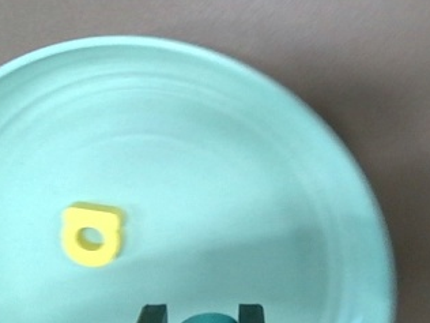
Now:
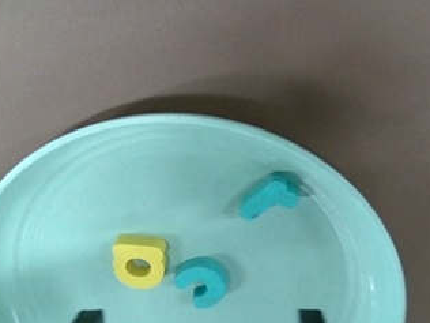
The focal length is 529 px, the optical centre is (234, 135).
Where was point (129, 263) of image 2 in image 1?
[80, 233]
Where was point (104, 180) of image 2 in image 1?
[64, 133]
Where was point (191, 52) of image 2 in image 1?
[166, 1]
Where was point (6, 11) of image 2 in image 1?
out of view
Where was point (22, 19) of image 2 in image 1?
out of view
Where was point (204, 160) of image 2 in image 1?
[171, 115]
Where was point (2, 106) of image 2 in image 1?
out of view
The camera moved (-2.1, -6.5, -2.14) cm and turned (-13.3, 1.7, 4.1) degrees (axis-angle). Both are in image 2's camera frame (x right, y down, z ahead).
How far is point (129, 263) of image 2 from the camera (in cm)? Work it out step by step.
Same point in image 1: (80, 233)
Lens distortion: small
With the camera's turn undone = (80, 233) rotated by (13.3, -1.7, -4.1) degrees = (69, 121)
Shift in y = 121 - 263 = -142 px
Pixels from centre = 121 - 135 = -14 px
Depth = (focal length * move down - pixels from centre * move ahead) / shift = (529 * (-6.5) - (-14) * (-2.14)) / (-142) = (-3438.5 - 29.96) / (-142) = -3468.46 / (-142) = 24.4 cm
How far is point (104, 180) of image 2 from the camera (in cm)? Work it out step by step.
Same point in image 1: (64, 133)
Lens distortion: small
With the camera's turn undone = (64, 133) rotated by (13.3, -1.7, -4.1) degrees = (38, 21)
Shift in y = 21 - 180 = -159 px
Pixels from centre = 21 - 135 = -114 px
Depth = (focal length * move down - pixels from centre * move ahead) / shift = (529 * (-6.5) - (-114) * (-2.14)) / (-159) = (-3438.5 - 243.96) / (-159) = -3682.46 / (-159) = 23.2 cm
